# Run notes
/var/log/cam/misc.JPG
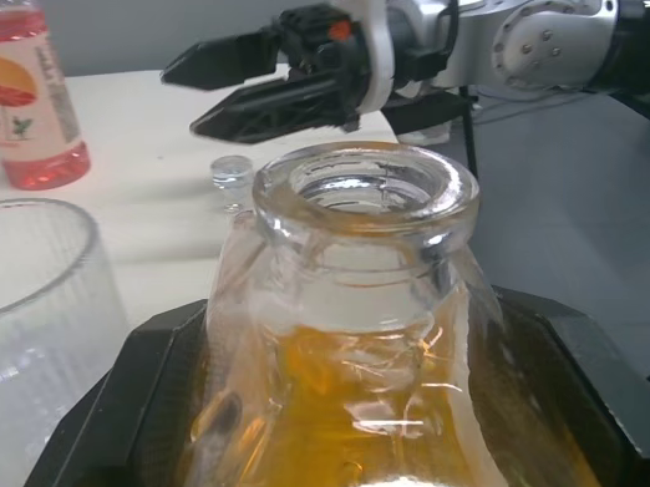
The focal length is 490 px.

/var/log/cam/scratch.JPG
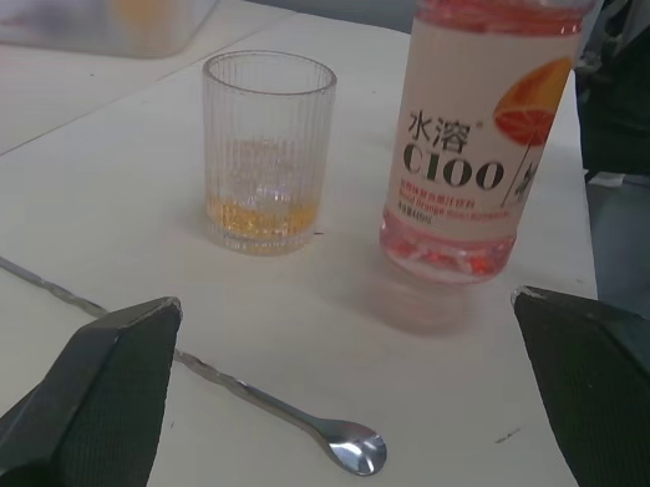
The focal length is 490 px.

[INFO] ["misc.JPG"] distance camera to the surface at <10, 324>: 4.9 inches
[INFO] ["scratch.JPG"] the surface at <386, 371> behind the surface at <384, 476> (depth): 1.6 inches
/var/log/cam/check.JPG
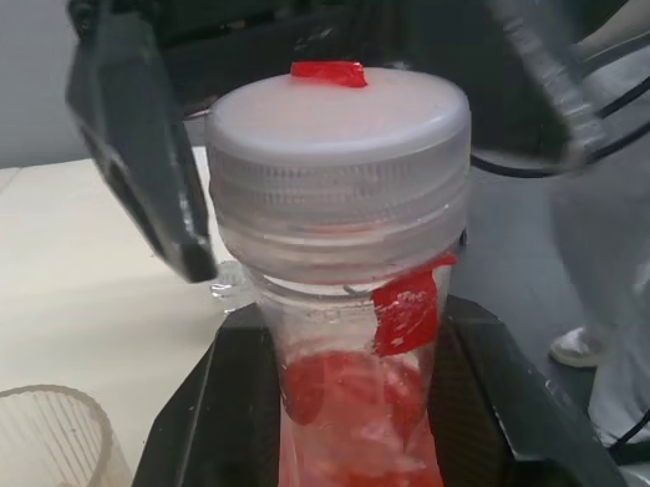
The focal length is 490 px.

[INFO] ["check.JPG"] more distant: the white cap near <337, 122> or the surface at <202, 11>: the surface at <202, 11>
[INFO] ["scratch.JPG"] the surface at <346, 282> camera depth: 10.6 inches
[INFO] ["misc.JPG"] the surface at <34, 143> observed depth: 14.0 inches
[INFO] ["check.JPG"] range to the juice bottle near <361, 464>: 3.2 inches
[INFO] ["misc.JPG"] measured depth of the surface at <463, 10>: 11.3 inches
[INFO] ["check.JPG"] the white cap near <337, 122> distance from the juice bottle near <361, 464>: 2.2 inches
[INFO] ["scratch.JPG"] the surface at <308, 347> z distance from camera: 8.9 inches
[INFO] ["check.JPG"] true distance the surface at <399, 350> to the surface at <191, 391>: 1.2 inches
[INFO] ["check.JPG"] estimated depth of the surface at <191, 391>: 2.5 inches
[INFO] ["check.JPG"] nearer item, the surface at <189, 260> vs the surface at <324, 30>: the surface at <189, 260>
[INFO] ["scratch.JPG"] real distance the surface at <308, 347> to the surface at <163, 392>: 5.6 inches
